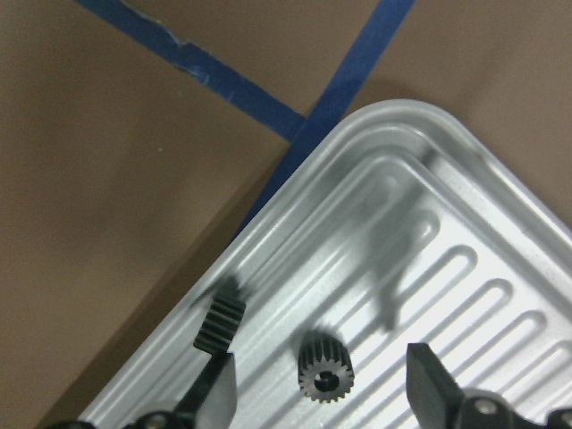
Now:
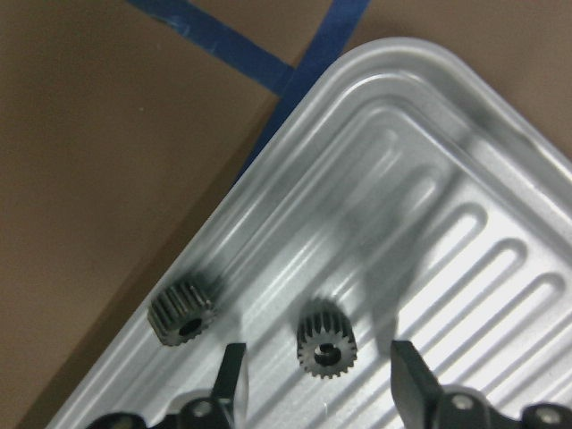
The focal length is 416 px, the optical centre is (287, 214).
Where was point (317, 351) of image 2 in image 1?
[317, 377]
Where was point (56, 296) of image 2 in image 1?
[70, 318]
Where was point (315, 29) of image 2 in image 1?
[327, 84]
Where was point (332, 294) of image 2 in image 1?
[332, 324]
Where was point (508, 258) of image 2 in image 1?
[495, 296]
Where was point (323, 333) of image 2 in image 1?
[324, 362]
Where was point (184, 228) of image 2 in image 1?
[196, 259]
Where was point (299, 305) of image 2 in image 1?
[301, 333]
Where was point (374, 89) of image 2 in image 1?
[378, 140]
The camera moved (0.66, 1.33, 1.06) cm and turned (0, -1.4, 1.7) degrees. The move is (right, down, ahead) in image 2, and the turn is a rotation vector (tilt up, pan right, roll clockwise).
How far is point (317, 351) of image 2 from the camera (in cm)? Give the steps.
In image 1: (317, 377)
Lens distortion: small
Corrected for the turn = (317, 377) rotated by (0, 1.4, -1.7) degrees = (332, 376)
Shift in y = 376 − 351 = 25 px
Pixels from centre = 376 − 214 = 162 px
Depth = (focal length × move down − pixels from centre × move ahead) / shift = (416 × 1.33 − 162 × 1.06) / 25 = (553.28 − 171.72) / 25 = 381.56 / 25 = 15.3 cm
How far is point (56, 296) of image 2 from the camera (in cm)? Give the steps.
In image 1: (70, 318)
Lens distortion: small
Corrected for the turn = (70, 318) rotated by (0, 1.4, -1.7) degrees = (86, 323)
Shift in x = 86 − 56 = 30 px
Pixels from centre = 86 − 287 = -201 px
Depth = (focal length × move right − pixels from centre × move ahead) / shift = (416 × 0.66 − (-201) × 1.06) / 30 = (274.56 − (-213.06)) / 30 = 487.62 / 30 = 16.3 cm
